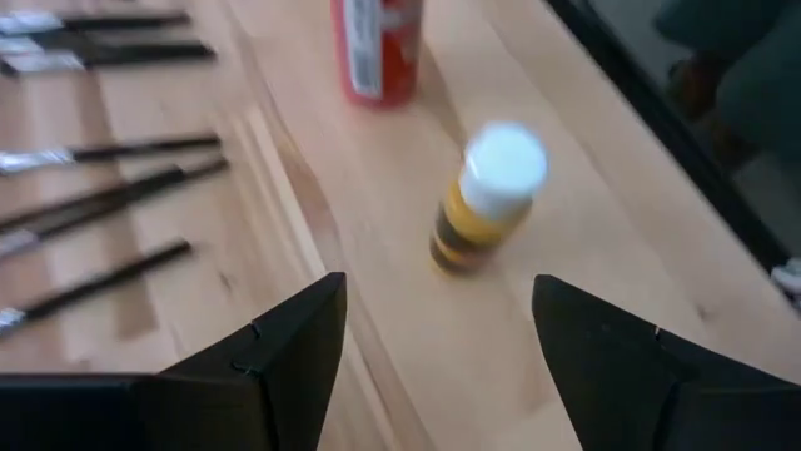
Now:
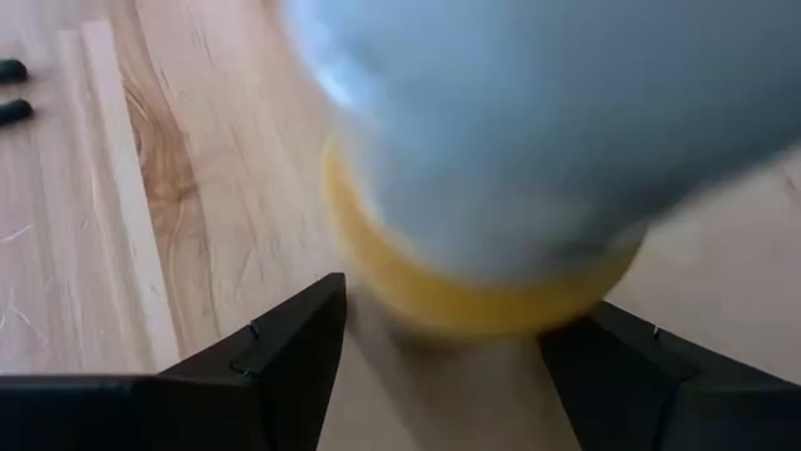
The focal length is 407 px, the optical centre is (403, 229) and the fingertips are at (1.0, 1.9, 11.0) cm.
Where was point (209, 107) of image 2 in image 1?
[328, 162]
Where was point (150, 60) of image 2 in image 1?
[287, 131]
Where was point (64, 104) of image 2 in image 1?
[244, 159]
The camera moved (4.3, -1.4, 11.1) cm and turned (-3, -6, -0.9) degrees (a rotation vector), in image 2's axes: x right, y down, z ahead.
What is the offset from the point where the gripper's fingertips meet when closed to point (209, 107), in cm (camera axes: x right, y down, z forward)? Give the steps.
In image 1: (328, 162)
Lens distortion: small
With the camera's turn undone = (328, 162) rotated by (3, 6, 0.9) degrees = (372, 140)
Disparity in x = 372 - 209 = 163 px
Pixels from centre = 372 - 403 = -31 px
Depth = (focal length · move right - pixels from centre · move ahead) / disparity = (407 · 4.3 - (-31) · 11.1) / 163 = (1750.1 - (-344.1)) / 163 = 2094.2 / 163 = 12.8 cm
Right of the camera = (x - centre x) · depth / focal length = (209 - 403) · 12.8 / 407 = -6.1 cm
Down from the camera = (y - centre y) · depth / focal length = (107 - 229) · 12.8 / 407 = -3.8 cm
Offset = (right, down, depth) - fingertips = (-6.1, -3.8, 12.8) - (1.0, 1.9, 11.0) = (-7.1, -5.7, 1.8) cm
Between the fingers? no
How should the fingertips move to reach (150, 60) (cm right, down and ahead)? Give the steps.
In image 1: (287, 131)
Lens distortion: small
With the camera's turn undone = (287, 131) rotated by (3, 6, 0.9) degrees = (332, 109)
Disparity in x = 332 - 150 = 182 px
Pixels from centre = 332 - 403 = -71 px
Depth = (focal length · move right - pixels from centre · move ahead) / disparity = (407 · 4.3 - (-71) · 11.1) / 182 = (1750.1 - (-788.1)) / 182 = 2538.2 / 182 = 13.9 cm
Right of the camera = (x - centre x) · depth / focal length = (150 - 403) · 13.9 / 407 = -8.6 cm
Down from the camera = (y - centre y) · depth / focal length = (60 - 229) · 13.9 / 407 = -5.8 cm
Offset = (right, down, depth) - fingertips = (-8.6, -5.8, 13.9) - (1.0, 1.9, 11.0) = (-9.6, -7.7, 2.9) cm
Between the fingers? no
